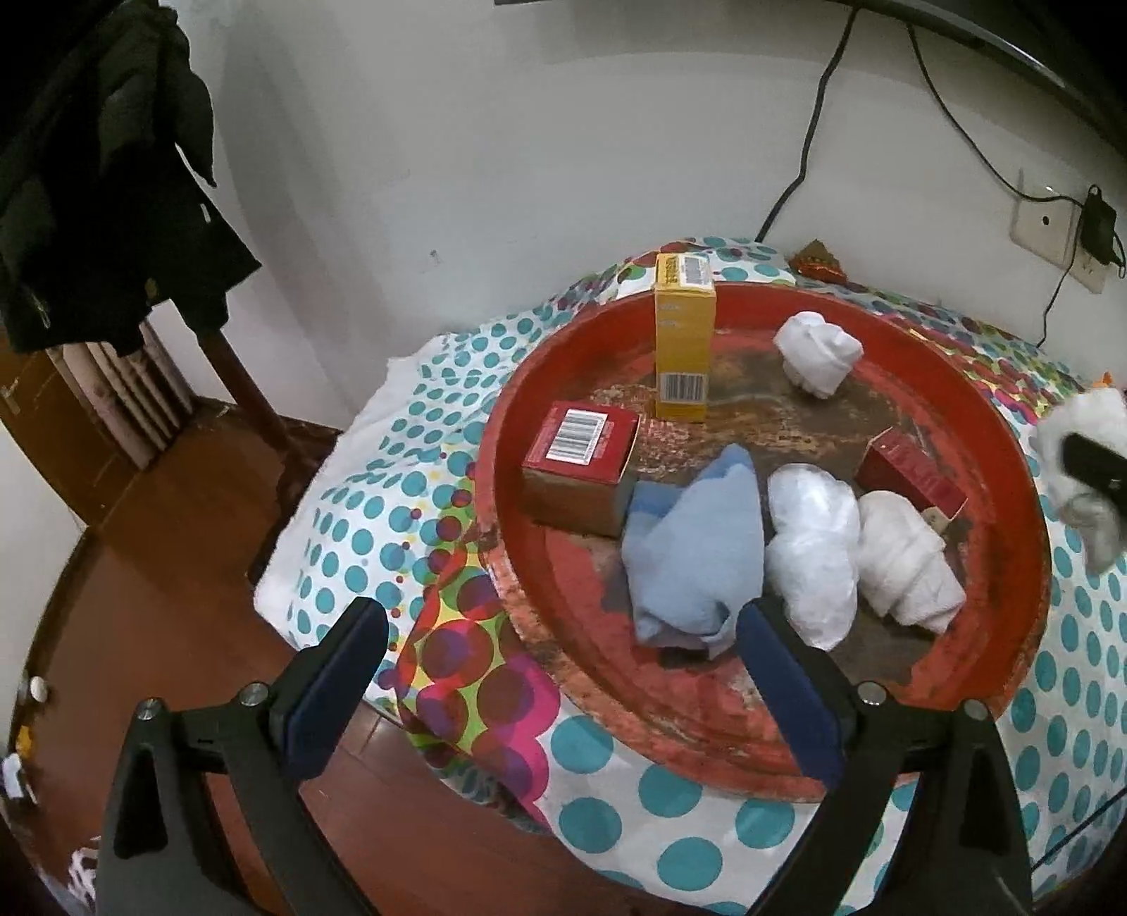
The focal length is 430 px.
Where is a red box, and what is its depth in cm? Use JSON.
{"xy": [577, 462], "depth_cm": 18.3}
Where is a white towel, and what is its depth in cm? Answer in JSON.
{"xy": [819, 354], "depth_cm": 21.9}
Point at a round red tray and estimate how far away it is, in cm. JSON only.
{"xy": [694, 716], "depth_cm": 14.7}
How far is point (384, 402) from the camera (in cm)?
56.8
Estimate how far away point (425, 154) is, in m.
0.433
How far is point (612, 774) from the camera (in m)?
0.138
